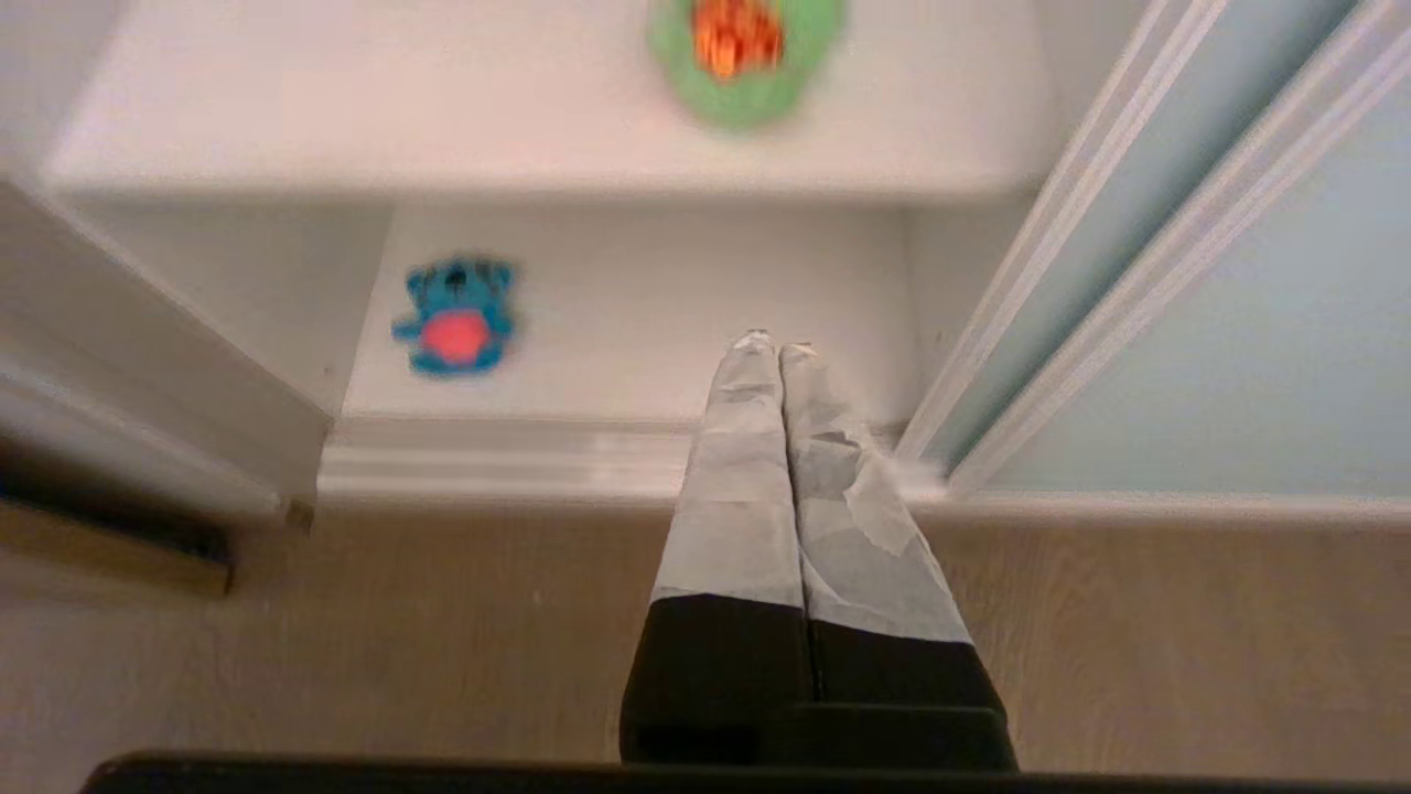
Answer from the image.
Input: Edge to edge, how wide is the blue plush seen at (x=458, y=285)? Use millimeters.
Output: 124 mm
